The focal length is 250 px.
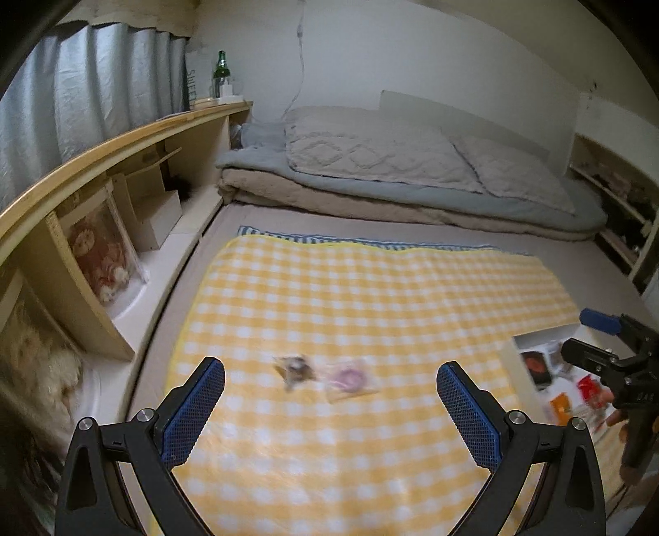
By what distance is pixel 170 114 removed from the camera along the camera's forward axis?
0.667 metres

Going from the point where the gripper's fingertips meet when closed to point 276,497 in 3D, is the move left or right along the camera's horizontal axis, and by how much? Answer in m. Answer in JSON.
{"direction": "left", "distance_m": 0.065}

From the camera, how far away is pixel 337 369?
1.320 ft

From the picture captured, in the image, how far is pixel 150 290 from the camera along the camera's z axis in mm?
450

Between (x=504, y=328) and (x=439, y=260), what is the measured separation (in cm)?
25.0

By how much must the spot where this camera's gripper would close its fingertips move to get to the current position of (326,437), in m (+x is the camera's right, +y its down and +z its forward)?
(-0.004, 0.171, 0.183)

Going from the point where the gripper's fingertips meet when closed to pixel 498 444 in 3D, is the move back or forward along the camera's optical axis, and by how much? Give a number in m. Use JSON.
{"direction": "back", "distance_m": 0.078}

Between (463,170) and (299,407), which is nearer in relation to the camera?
(299,407)

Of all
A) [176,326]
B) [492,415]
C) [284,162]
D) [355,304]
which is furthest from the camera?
[284,162]

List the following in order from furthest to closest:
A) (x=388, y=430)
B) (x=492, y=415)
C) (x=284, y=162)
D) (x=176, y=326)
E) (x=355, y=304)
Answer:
(x=284, y=162) → (x=355, y=304) → (x=176, y=326) → (x=388, y=430) → (x=492, y=415)

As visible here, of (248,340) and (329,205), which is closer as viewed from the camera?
(248,340)

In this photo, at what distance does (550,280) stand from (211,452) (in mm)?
999

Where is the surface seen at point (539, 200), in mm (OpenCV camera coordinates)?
(947, -386, 840)

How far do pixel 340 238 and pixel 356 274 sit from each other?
0.517ft

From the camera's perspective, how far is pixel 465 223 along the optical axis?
82.8 cm

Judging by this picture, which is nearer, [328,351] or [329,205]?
[328,351]

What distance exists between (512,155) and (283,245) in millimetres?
1174

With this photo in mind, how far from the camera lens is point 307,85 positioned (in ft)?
2.946

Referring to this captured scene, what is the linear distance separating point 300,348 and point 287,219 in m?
0.453

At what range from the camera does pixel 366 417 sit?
34.4cm

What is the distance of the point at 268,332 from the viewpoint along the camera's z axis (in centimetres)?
43.2

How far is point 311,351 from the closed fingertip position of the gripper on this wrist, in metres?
0.299

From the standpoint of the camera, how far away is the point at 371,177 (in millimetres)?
792

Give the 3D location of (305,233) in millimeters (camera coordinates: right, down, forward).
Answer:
(-66, -146, 710)

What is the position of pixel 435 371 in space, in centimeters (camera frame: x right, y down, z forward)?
(18.7, 14.9, 41.7)

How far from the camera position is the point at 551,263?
0.741m

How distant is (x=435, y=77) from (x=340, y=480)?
1.444 metres
